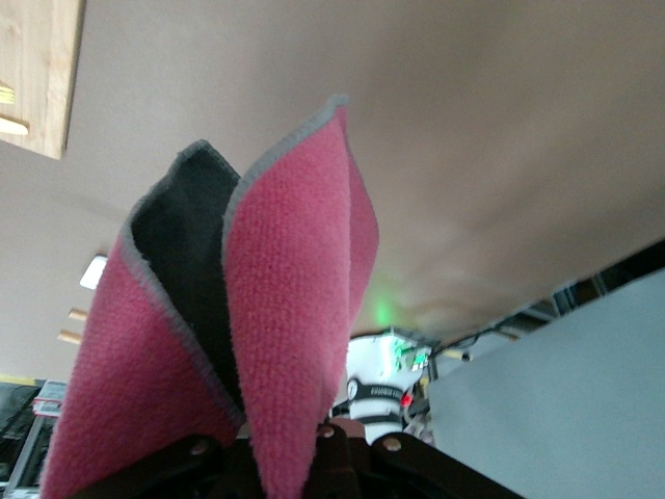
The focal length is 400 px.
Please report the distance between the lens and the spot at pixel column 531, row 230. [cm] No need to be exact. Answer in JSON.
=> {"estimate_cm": 63}
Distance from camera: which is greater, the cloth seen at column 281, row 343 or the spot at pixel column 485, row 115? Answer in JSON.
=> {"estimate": "spot at pixel column 485, row 115"}
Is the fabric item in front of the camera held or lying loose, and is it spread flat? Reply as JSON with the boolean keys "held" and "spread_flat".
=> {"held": true, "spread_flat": false}
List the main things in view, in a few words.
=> pink and grey cloth, black gripper, white robot arm, wooden board, ceiling, wall
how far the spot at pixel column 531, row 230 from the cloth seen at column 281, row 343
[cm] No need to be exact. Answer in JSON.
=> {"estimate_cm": 62}
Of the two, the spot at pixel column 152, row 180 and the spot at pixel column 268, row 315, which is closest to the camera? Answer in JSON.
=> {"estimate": "spot at pixel column 268, row 315"}
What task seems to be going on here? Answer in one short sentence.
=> A gripper is holding up a cloth, perhaps to move or fold it.
